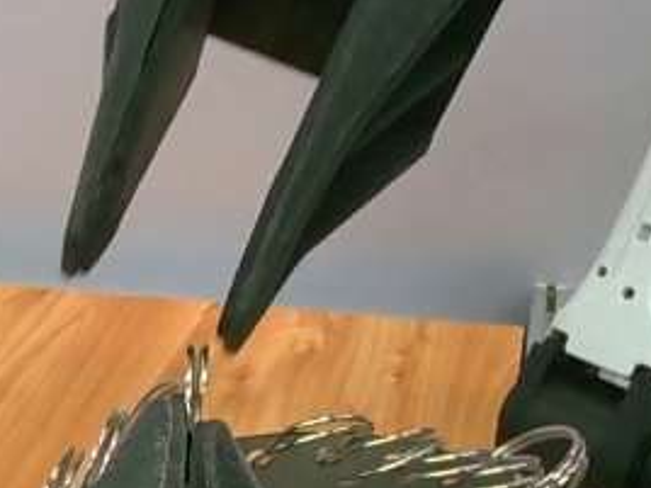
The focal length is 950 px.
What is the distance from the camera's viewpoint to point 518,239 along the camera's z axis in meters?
0.814

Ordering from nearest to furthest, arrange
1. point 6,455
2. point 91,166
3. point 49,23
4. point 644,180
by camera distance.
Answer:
point 91,166
point 644,180
point 6,455
point 49,23

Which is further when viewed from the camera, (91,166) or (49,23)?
(49,23)

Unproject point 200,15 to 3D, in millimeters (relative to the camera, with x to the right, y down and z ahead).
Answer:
(-24, -43, 181)

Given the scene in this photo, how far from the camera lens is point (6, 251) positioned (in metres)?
0.928

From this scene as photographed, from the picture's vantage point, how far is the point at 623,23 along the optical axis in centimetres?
72.2

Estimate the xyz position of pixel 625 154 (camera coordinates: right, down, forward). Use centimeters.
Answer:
(22.5, -6.7, 76.5)

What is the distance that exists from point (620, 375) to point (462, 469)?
0.321 meters

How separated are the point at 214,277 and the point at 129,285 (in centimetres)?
8.8

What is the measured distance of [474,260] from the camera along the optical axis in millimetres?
832

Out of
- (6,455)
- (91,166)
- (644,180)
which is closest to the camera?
(91,166)

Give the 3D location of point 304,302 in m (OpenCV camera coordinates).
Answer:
(-0.021, 0.055, 0.884)

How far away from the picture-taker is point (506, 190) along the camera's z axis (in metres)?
0.797

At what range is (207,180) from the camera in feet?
2.751

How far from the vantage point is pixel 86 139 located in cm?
85.2

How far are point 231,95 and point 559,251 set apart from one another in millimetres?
299

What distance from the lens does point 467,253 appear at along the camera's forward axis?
2.720 ft

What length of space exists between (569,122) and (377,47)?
0.629 meters

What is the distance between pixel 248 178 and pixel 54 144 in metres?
0.188

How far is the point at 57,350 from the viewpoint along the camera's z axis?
2.525ft

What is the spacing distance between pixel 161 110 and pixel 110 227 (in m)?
0.024

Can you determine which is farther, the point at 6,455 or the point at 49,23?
the point at 49,23
